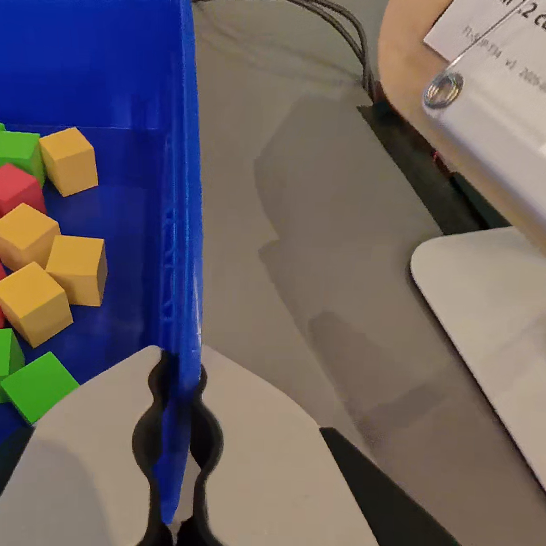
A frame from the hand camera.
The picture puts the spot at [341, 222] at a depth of 320 mm.
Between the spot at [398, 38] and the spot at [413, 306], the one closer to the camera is the spot at [398, 38].
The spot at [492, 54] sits 205 mm from the camera.
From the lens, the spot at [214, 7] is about 500 mm away.
